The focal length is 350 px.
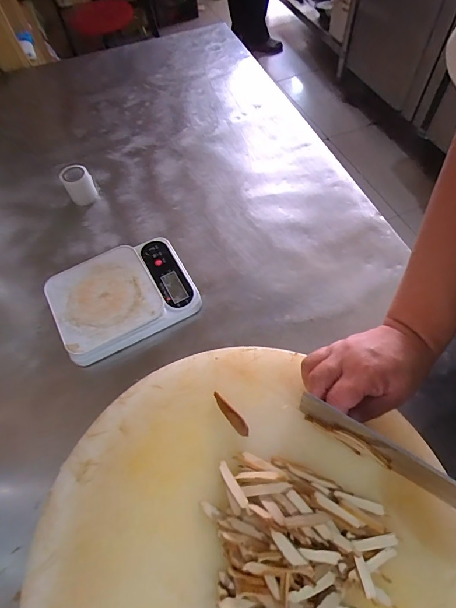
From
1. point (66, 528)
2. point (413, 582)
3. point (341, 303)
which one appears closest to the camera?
point (413, 582)

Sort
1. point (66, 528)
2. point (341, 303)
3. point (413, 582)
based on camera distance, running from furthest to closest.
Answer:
point (341, 303), point (66, 528), point (413, 582)

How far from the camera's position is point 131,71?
2.849ft

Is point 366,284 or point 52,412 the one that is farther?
point 366,284

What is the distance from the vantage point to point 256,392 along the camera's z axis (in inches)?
15.48

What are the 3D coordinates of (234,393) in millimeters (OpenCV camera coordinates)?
(8, 101, 393)

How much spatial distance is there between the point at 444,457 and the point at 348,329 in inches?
7.29

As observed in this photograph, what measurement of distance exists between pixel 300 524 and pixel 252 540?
46 mm

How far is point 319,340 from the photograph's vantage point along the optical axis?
482 millimetres

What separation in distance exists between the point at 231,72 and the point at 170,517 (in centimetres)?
92.3

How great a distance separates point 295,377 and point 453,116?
167.7 centimetres

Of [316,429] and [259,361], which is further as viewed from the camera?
[259,361]

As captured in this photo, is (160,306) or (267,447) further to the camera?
(160,306)

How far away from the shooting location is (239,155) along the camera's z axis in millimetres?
690

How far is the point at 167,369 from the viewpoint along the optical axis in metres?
0.412

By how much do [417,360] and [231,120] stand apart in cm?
62.9

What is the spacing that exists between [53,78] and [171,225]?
23.81 inches

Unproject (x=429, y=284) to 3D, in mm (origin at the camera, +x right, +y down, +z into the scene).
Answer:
(200, -19, 347)

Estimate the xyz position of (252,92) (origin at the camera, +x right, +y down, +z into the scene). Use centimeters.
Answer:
(5.4, -46.8, 78.1)

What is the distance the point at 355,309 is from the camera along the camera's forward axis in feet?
1.638

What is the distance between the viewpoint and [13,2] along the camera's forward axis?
120.7cm

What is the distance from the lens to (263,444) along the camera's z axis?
0.370 m

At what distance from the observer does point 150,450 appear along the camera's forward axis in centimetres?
37.2
